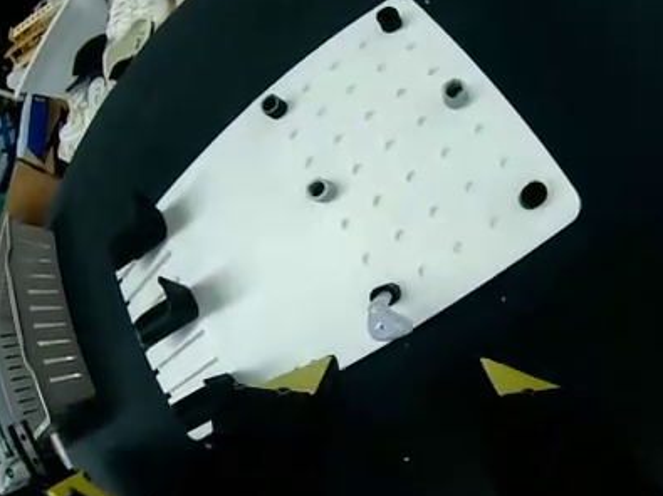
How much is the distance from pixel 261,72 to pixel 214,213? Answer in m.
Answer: about 0.096 metres
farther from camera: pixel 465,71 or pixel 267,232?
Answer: pixel 267,232
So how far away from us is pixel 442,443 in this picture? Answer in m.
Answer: about 0.163 metres
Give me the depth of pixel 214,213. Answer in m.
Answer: about 0.214 metres
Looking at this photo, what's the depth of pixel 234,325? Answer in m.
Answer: about 0.207 metres
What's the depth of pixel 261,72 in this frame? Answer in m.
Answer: about 0.213 metres
